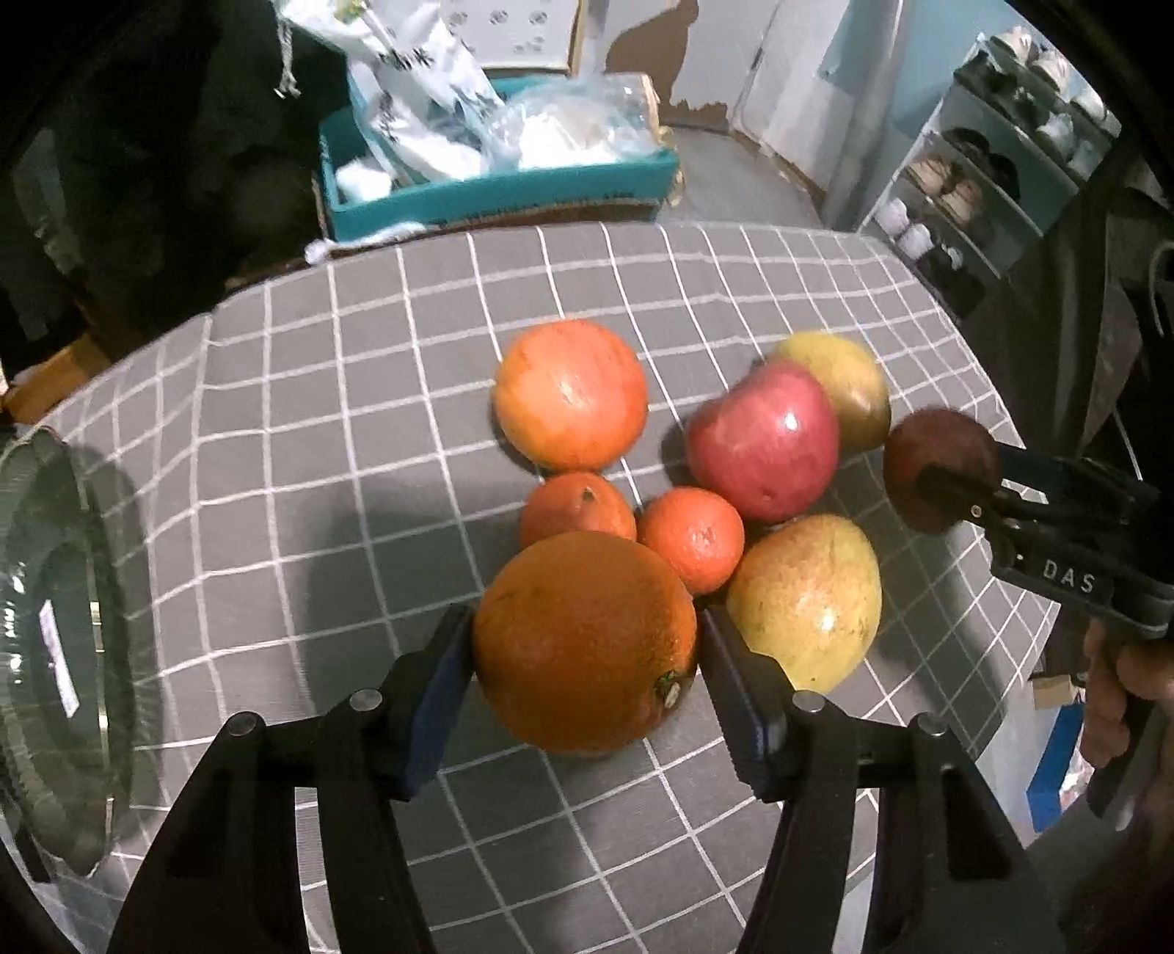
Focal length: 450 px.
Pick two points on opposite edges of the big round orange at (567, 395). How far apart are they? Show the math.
True span ≈ 6.2 cm
Edges: (493, 395), (646, 395)
Span in the image = 646 - 493 = 153 px
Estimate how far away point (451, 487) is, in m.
0.19
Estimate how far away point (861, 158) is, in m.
0.87
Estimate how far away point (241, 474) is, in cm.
15.9
